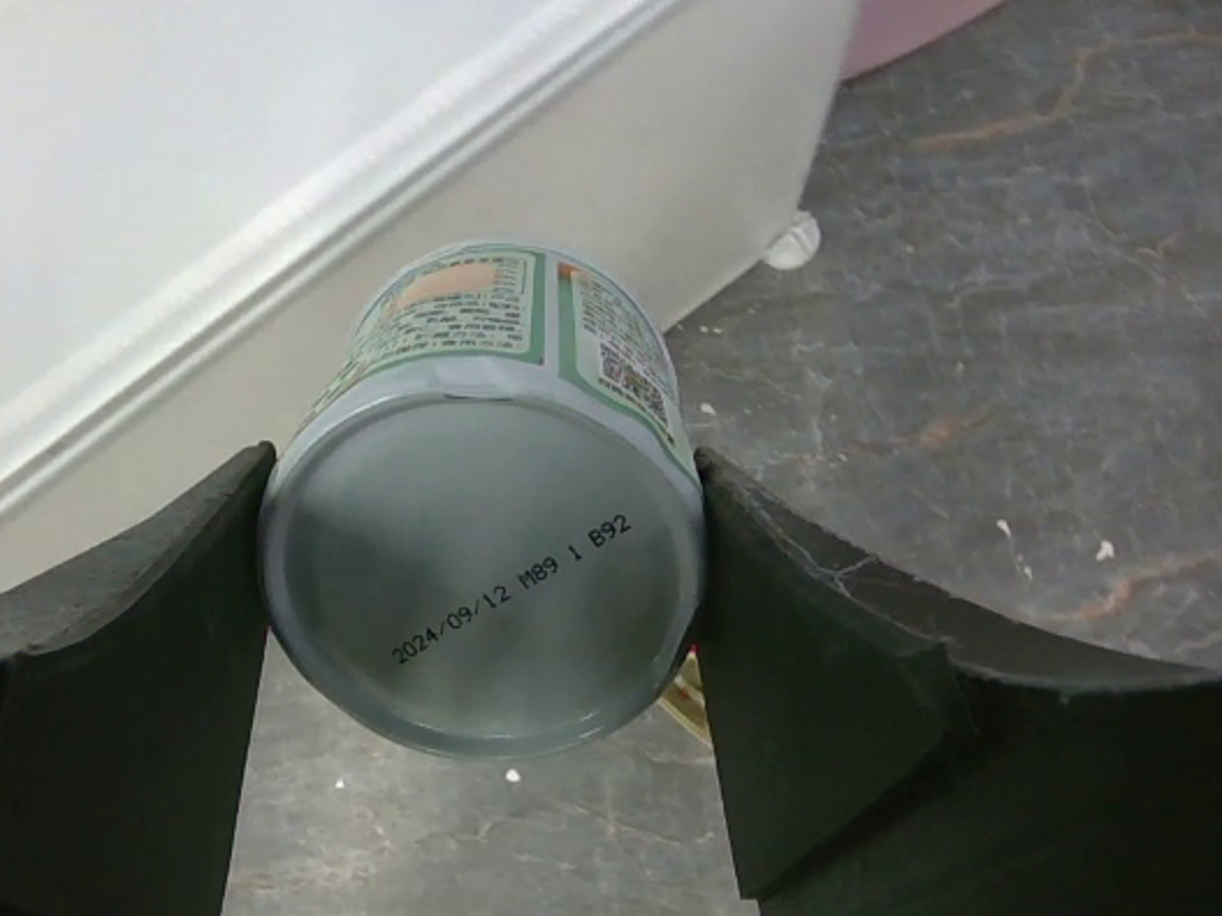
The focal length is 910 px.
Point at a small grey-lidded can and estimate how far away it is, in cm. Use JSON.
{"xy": [483, 525], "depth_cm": 12.1}
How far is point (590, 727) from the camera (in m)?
0.13
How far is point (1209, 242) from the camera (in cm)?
47.5
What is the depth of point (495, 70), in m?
0.23
